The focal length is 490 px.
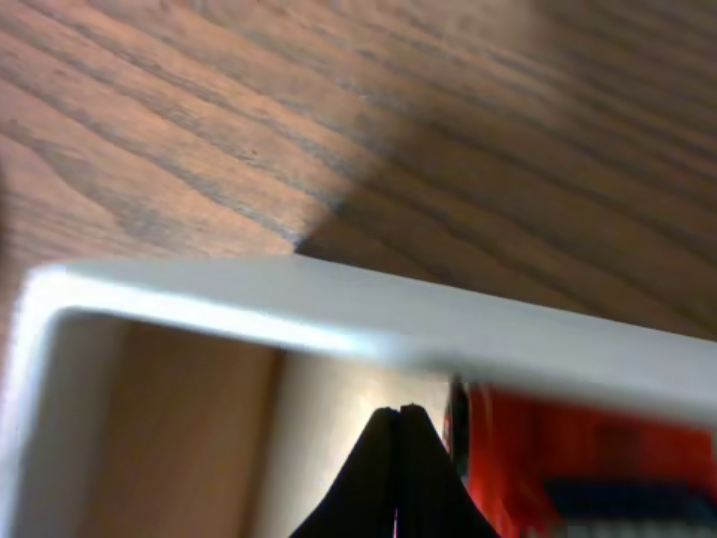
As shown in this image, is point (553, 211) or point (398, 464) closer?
point (398, 464)

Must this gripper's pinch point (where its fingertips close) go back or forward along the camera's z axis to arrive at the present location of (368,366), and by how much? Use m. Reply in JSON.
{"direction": "forward", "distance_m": 0.053}

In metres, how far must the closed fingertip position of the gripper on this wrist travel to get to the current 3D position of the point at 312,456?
0.064

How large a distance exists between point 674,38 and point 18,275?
0.213m

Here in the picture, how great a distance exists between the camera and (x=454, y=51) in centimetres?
14.3

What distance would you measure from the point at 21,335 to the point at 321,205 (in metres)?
0.102

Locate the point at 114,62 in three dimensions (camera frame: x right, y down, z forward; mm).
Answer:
(-74, -63, 153)

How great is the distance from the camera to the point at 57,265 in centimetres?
15.7

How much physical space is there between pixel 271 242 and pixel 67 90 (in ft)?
0.257

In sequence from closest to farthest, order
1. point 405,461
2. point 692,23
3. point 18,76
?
point 405,461
point 692,23
point 18,76

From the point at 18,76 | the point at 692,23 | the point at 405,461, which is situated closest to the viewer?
the point at 405,461

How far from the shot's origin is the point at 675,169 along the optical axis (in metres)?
0.138

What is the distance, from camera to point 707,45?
0.135 metres

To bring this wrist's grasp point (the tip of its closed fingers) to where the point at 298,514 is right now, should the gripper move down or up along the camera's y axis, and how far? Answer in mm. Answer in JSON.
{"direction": "down", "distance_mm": 42}

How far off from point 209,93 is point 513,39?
9.3cm

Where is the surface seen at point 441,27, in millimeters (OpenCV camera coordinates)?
(25, -72, 143)

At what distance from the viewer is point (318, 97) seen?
147mm

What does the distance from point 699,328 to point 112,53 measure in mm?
197

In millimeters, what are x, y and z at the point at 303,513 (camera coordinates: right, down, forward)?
(-16, 76, 151)

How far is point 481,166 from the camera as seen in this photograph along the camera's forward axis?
0.470ft

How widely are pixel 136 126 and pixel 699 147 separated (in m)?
0.171

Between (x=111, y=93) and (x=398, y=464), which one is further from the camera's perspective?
(x=111, y=93)

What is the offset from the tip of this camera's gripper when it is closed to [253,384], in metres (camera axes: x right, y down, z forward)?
(-0.037, -0.001, 0.047)

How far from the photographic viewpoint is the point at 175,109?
152mm

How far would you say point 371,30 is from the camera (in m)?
0.145

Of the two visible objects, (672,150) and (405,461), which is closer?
(405,461)

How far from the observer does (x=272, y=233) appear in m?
0.150
